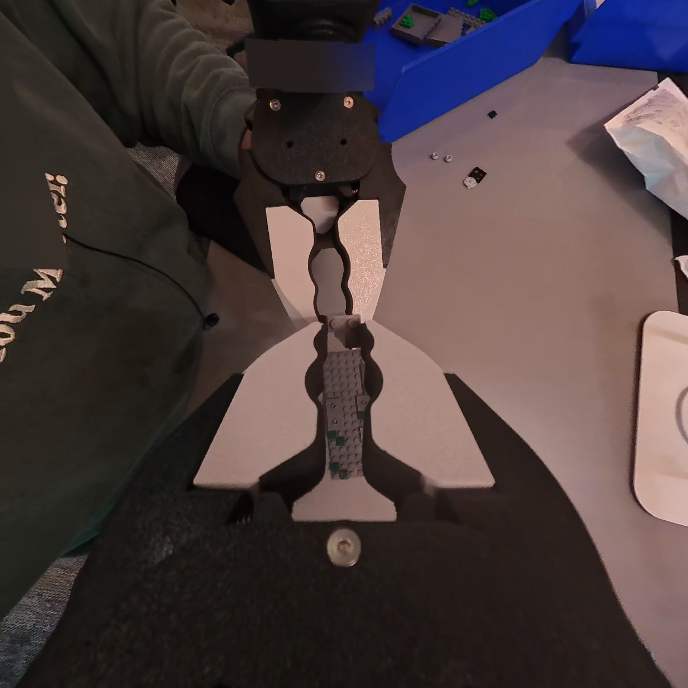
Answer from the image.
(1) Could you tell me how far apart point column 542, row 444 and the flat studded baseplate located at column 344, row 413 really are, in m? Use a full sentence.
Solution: The real-world distance between point column 542, row 444 and the flat studded baseplate located at column 344, row 413 is approximately 0.213 meters.
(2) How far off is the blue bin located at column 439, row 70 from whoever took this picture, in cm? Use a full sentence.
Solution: The z-distance from the camera to the blue bin located at column 439, row 70 is 29.6 centimeters.
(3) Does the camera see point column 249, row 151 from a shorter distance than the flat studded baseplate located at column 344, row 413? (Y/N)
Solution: Y
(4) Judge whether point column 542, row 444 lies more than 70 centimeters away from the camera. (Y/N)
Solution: N
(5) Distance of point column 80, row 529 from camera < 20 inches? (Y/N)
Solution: Y
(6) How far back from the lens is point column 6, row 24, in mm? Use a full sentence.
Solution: From the viewpoint of this photo, point column 6, row 24 is 181 millimeters away.
